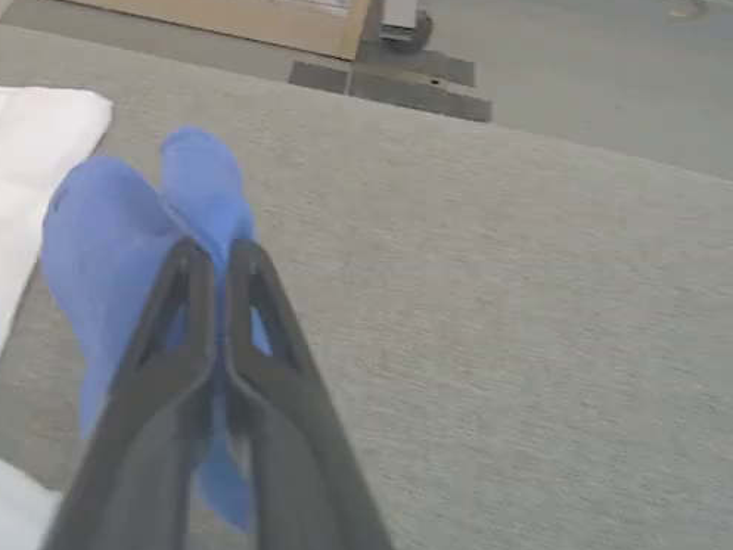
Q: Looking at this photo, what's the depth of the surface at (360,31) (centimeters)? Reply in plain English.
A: The surface at (360,31) sits 90.9 cm from the camera.
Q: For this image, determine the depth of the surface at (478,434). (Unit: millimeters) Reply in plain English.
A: From the lens, the surface at (478,434) is about 292 mm away.
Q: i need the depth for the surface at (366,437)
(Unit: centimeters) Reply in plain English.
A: Relative to the camera, the surface at (366,437) sits at a depth of 27.9 cm.
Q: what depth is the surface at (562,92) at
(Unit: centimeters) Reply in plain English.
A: The depth of the surface at (562,92) is 100.5 cm.
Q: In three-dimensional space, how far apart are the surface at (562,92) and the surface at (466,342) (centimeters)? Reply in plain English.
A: The straight-line distance between the surface at (562,92) and the surface at (466,342) is 77.0 cm.
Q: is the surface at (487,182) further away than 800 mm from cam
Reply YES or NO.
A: NO
